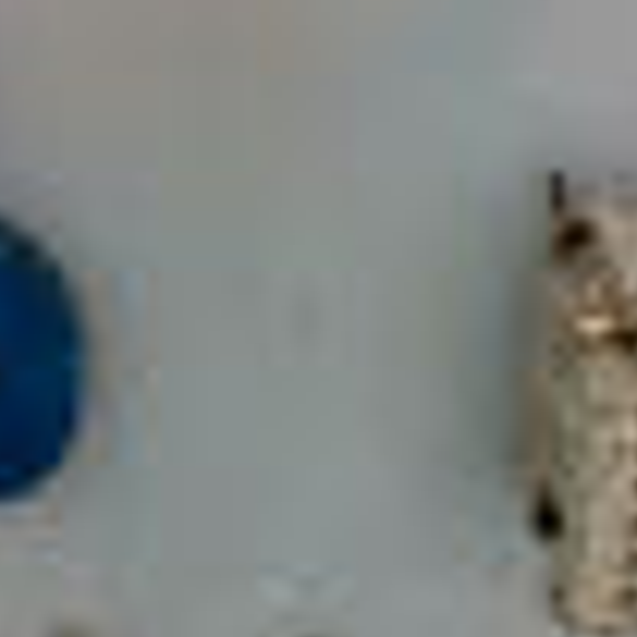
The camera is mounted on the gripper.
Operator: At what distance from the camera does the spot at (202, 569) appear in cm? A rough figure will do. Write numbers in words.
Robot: Twenty-nine centimetres
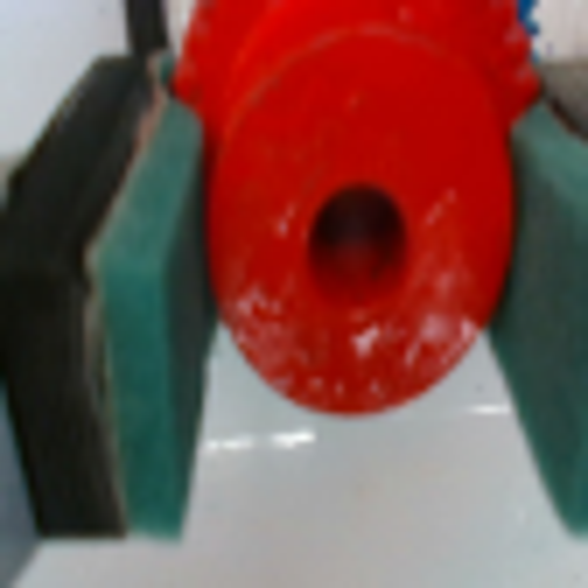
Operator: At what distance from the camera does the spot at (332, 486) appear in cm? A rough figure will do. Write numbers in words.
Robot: Thirty centimetres
